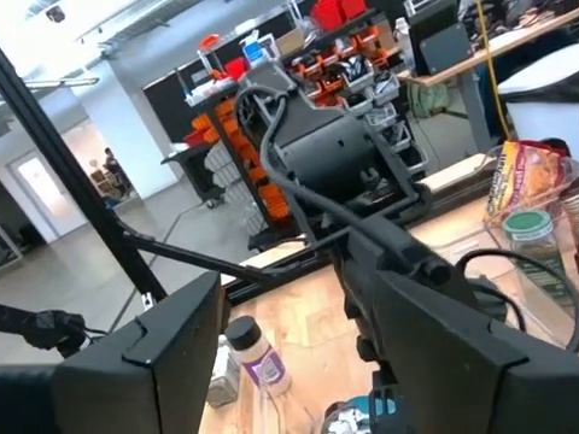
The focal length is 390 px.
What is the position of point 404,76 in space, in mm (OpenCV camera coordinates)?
(685, -843, 2388)

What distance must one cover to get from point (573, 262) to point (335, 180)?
40.6 centimetres

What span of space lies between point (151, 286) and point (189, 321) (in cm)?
75.0

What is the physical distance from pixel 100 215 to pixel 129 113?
4.942 metres

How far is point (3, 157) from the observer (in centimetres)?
473.6

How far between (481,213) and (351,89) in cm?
171.7

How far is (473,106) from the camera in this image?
2.583 m

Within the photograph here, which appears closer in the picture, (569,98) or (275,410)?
(275,410)

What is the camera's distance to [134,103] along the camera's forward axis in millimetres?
5039

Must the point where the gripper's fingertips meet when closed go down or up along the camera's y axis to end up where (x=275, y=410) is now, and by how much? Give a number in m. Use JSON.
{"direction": "down", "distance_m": 0.236}

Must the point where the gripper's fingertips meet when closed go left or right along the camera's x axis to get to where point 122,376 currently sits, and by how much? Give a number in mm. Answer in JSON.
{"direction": "left", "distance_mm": 23}

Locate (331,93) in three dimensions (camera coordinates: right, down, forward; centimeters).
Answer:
(23.8, -72.4, 230.2)

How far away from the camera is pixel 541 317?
1.519ft

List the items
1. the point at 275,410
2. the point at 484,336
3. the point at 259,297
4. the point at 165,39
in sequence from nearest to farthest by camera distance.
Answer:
1. the point at 484,336
2. the point at 275,410
3. the point at 259,297
4. the point at 165,39

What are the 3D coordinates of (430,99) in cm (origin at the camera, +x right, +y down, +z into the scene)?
(134.6, -113.5, 386.0)

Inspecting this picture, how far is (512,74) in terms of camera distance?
2.250m

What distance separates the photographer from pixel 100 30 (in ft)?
14.674

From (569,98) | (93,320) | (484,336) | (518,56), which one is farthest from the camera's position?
(93,320)

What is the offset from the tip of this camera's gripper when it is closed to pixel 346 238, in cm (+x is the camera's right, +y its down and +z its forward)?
(3.6, -0.5, 15.4)

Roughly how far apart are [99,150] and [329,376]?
18.087 ft

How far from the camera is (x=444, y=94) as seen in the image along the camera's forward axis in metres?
3.843

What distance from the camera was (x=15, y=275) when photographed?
193.49 inches

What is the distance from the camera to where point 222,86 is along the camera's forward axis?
2.558m

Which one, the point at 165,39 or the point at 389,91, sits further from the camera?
the point at 165,39

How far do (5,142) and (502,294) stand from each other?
5.902 m

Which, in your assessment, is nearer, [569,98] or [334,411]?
[334,411]

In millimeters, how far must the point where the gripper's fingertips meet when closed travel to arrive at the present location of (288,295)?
646
